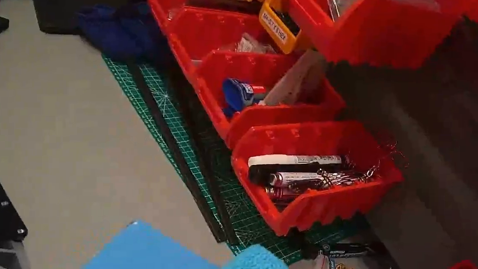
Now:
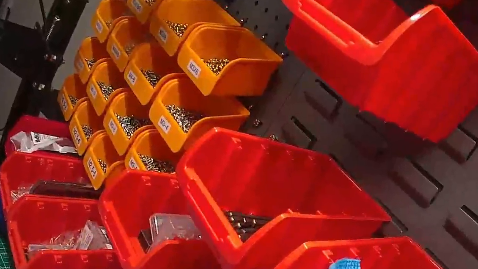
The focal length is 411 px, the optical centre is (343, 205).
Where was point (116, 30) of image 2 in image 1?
out of view
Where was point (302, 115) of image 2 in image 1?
out of view
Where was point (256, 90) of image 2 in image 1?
out of view
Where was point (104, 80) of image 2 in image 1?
out of view
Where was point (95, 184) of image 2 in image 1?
out of view
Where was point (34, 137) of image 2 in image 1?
out of view
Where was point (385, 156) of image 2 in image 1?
out of view
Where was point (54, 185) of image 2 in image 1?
out of view
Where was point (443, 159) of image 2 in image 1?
out of view
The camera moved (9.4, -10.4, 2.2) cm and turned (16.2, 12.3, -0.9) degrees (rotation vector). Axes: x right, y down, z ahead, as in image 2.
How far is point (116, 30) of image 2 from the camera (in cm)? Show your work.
Same point in image 1: out of view, so can't triangulate
Depth by eye ~ 58.3 cm
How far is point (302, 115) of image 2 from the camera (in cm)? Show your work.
Same point in image 1: out of view, so can't triangulate
Depth by eye ~ 46.1 cm
